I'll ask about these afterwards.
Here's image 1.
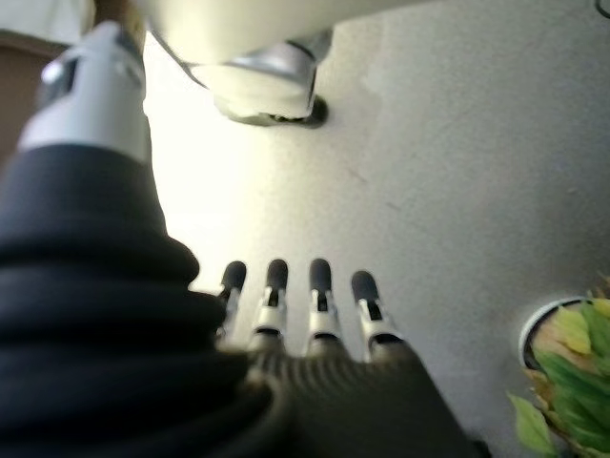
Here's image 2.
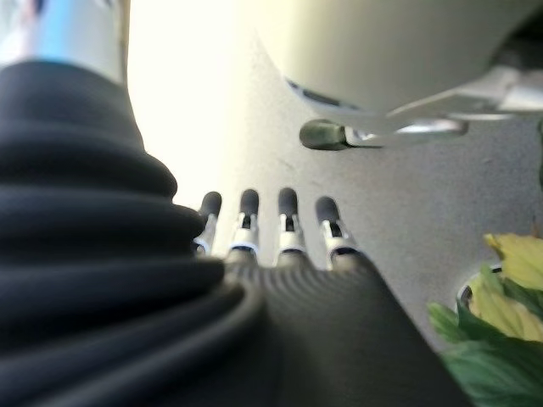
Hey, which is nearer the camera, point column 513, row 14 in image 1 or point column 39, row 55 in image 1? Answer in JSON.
{"estimate": "point column 39, row 55 in image 1"}
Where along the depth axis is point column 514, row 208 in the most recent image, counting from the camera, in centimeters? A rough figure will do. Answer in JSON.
{"estimate_cm": 52}
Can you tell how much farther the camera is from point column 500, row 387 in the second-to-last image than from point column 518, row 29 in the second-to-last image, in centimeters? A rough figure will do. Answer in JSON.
{"estimate_cm": 15}
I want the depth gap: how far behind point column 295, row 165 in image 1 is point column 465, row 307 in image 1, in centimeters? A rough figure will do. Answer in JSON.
{"estimate_cm": 9}
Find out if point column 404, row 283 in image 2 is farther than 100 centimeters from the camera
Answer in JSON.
{"estimate": false}
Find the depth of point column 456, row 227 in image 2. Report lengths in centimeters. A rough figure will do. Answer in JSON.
{"estimate_cm": 55}
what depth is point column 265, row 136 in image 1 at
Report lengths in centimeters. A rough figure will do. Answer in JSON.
{"estimate_cm": 49}
